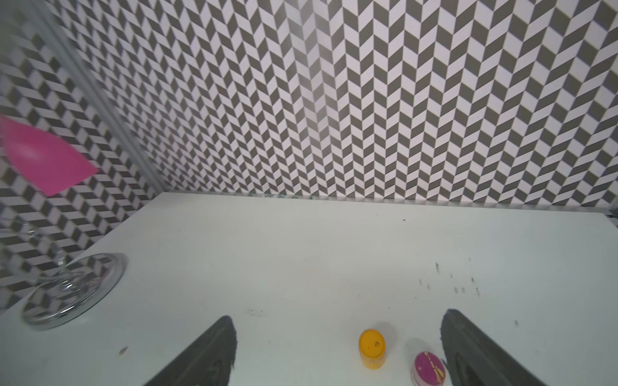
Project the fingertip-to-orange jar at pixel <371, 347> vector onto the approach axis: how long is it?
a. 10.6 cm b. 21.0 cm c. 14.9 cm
a

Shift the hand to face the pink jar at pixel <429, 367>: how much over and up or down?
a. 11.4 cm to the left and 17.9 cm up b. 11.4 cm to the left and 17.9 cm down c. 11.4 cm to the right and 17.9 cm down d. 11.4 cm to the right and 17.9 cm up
c

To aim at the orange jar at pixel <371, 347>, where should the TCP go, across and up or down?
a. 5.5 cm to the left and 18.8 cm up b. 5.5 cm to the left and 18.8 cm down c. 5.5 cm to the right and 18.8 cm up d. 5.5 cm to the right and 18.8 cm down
d

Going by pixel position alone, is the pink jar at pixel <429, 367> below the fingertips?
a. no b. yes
b

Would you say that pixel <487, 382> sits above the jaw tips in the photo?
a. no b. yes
a

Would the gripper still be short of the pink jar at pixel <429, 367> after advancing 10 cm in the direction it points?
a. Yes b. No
b

